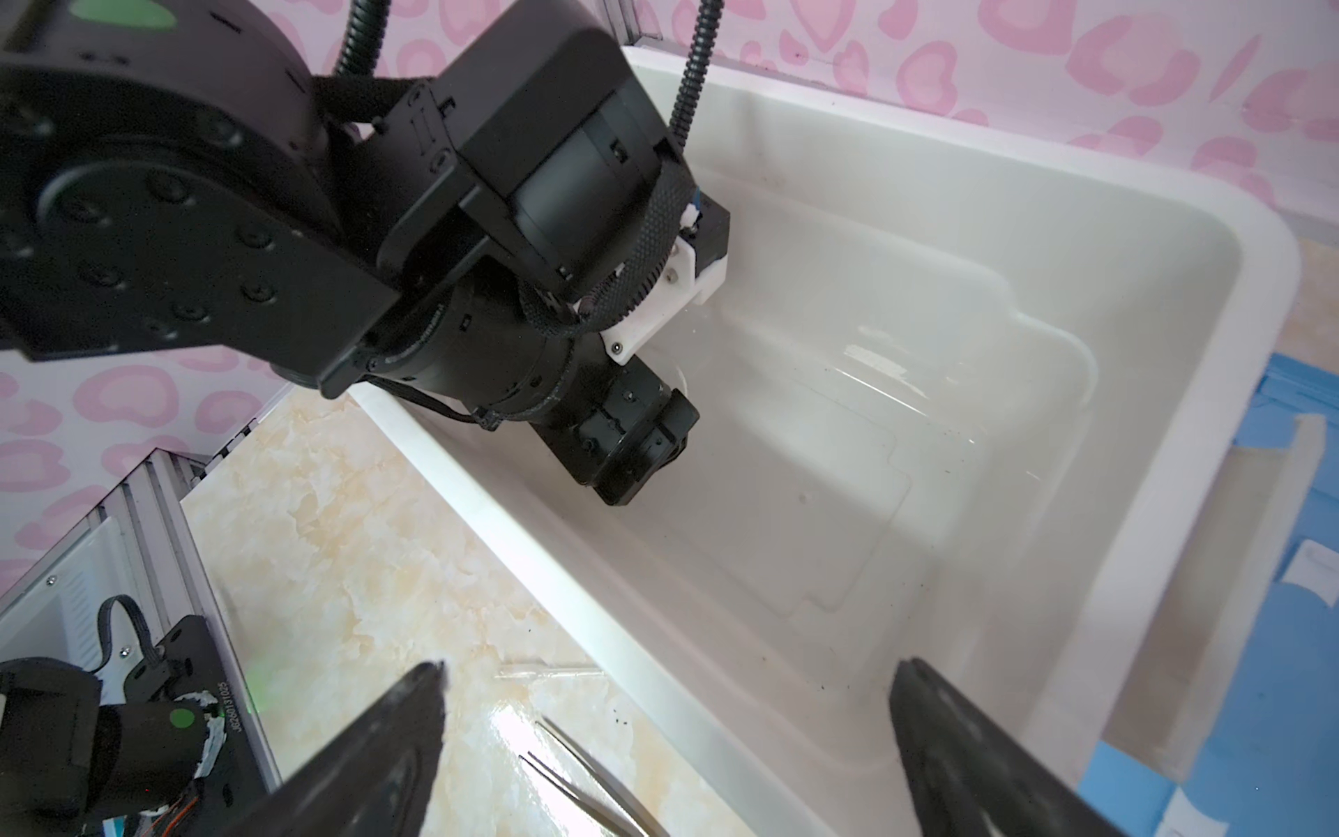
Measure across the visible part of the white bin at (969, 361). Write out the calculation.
Actual span ≈ 24.1 cm
Edges: (614, 679), (1164, 169)
Span in pixels = √((1164 − 614)² + (679 − 169)²) = 750 px
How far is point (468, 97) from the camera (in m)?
0.125
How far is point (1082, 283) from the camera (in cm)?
19.2
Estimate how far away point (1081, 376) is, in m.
0.209
